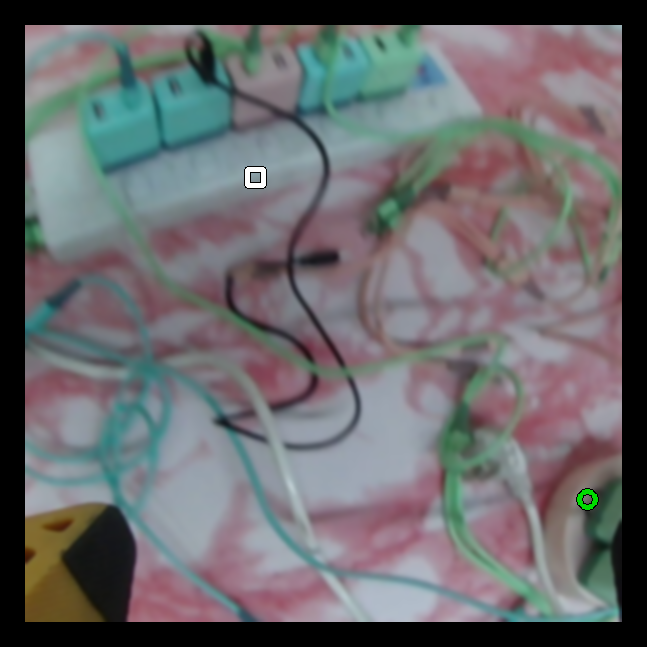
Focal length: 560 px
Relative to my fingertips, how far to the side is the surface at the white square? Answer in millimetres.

Taken left-right from the claw, the surface at the white square is located 50 millimeters left.

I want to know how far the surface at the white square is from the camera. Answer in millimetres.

From the look of it, the surface at the white square is 316 millimeters from the camera.

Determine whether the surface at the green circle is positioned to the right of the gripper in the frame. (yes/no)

yes

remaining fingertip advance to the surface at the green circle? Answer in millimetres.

To be level with the surface at the green circle, the gripper must still advance 127 millimeters.

